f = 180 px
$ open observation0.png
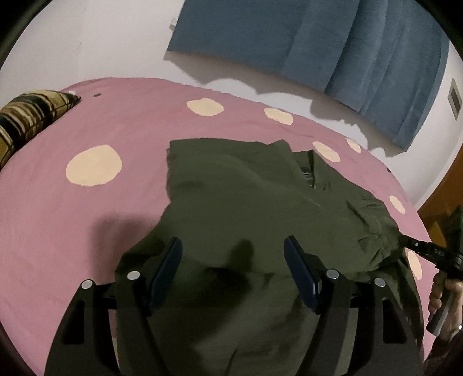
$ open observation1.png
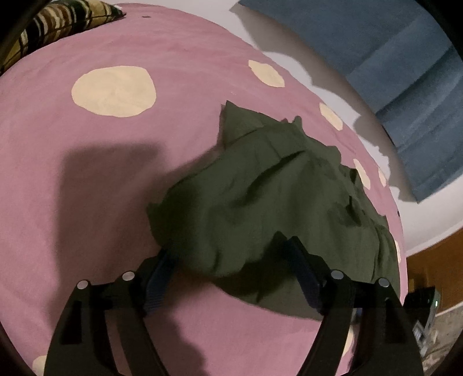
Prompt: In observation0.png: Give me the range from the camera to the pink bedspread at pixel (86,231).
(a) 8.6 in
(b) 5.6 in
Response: b

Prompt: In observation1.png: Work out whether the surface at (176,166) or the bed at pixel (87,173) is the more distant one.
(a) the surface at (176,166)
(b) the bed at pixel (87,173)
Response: a

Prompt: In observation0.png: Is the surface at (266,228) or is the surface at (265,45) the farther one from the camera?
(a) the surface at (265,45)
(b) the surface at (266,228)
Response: a

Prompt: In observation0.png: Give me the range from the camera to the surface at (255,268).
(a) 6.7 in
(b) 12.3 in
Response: a

